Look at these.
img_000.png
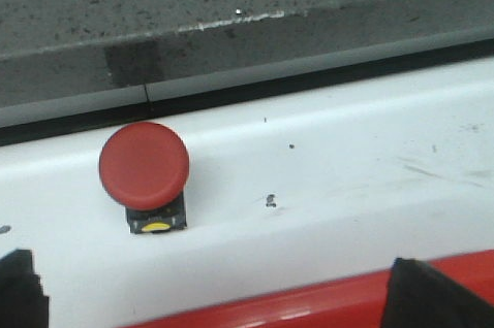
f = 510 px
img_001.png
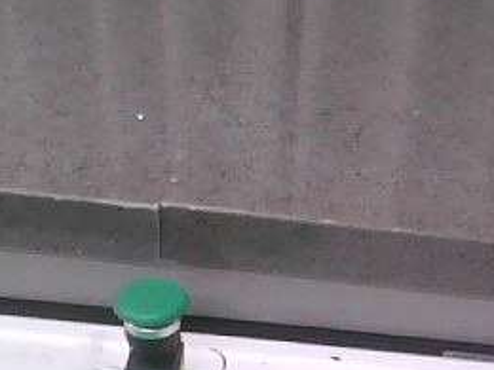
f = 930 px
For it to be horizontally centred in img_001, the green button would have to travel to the right.
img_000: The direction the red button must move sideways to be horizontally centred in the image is right.
